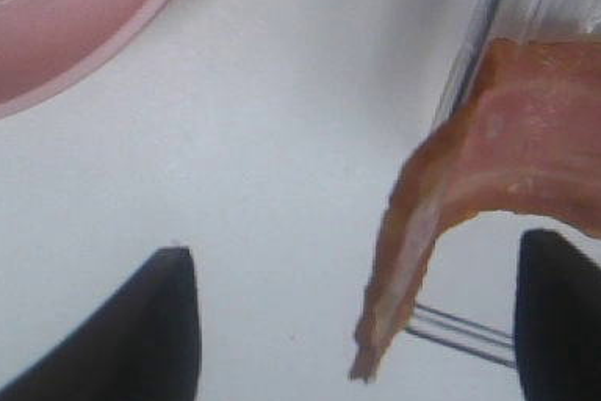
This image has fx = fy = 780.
<question>aim check on the curled ham slice seen at 593,154, tolerance 1 inch
Return JSON.</question>
<answer>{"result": false}</answer>
<question>how far ahead of the gripper tips is the curled ham slice seen at 593,154 along its axis
Use inches. Return JSON.</question>
<answer>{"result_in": 2.3}</answer>
